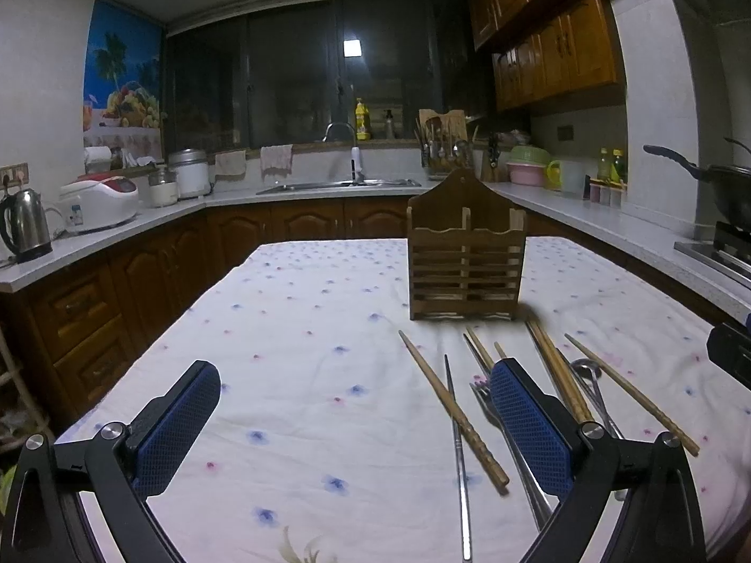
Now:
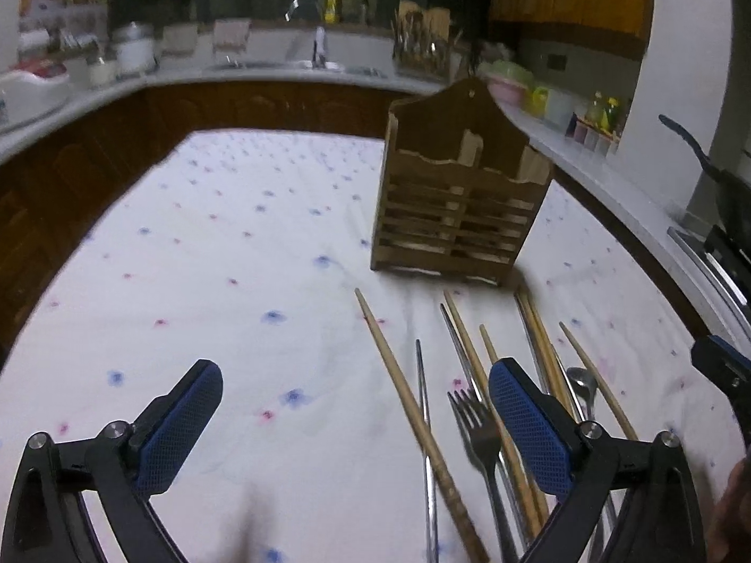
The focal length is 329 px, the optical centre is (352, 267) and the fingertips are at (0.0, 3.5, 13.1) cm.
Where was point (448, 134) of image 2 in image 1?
[451, 212]
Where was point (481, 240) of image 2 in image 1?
[488, 284]
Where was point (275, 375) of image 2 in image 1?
[343, 380]
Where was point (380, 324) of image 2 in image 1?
[418, 348]
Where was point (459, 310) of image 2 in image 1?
[478, 336]
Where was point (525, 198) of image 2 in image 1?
[512, 244]
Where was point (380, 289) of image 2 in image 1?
[417, 329]
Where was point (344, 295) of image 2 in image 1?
[391, 335]
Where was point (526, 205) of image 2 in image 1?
[513, 249]
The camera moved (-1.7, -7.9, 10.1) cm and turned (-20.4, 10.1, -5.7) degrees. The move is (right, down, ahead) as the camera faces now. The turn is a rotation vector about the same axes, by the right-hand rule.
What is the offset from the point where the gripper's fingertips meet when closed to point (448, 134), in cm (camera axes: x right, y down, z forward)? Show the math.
Same point in image 1: (451, 212)
Lens distortion: too large to triangulate
Estimated depth ~ 28.1 cm
Right of the camera ~ 9.0 cm
Down from the camera ~ -12.5 cm
From the fingertips = (right, down, depth) - fingertips = (9.0, -12.5, 28.1) - (0.0, 3.5, 13.1) = (9.0, -16.0, 15.0) cm
Between the fingers? no
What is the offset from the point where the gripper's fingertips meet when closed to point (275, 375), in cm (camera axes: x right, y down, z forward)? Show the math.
Same point in image 1: (343, 380)
Lens distortion: small
With the camera's turn undone = (343, 380) rotated by (20.4, -10.1, 5.7) degrees = (280, 255)
Shift in y = 255 - 375 = -120 px
Pixels from centre = 255 - 267 = -12 px
Depth = (focal length * move down - pixels from centre * move ahead) / shift = (329 * (-7.9) - (-12) * 10.1) / (-120) = (-2599.1 - (-121.2)) / (-120) = -2477.9 / (-120) = 20.6 cm
Right of the camera ~ -5.1 cm
Down from the camera ~ 7.2 cm
From the fingertips = (right, down, depth) - fingertips = (-5.1, 7.2, 20.6) - (0.0, 3.5, 13.1) = (-5.1, 3.7, 7.5) cm
Between the fingers? no
